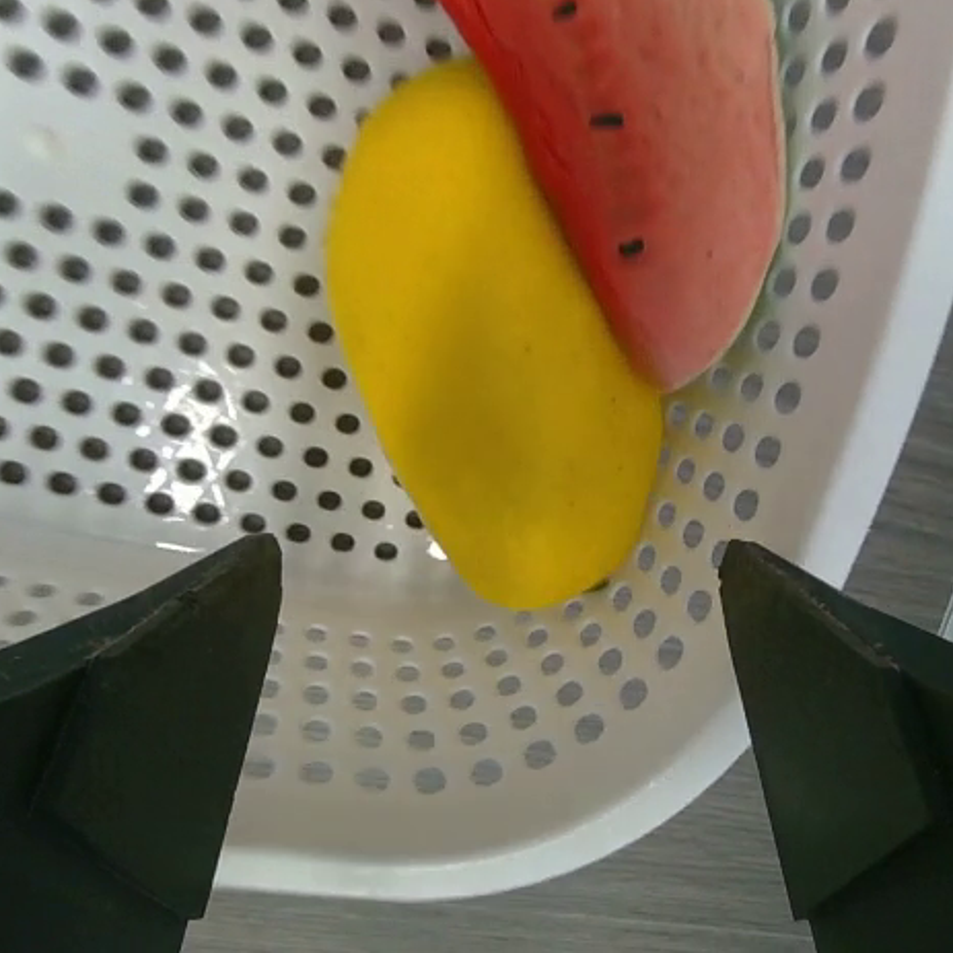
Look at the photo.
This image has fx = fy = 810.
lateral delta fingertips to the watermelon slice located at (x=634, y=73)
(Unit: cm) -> 2.5 cm to the right
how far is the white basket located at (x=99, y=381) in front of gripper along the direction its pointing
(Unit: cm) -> 6.0 cm
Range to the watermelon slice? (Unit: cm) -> 14.8 cm
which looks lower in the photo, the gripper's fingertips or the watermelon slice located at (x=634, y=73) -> the gripper's fingertips
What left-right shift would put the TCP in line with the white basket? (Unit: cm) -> 10.0 cm to the left
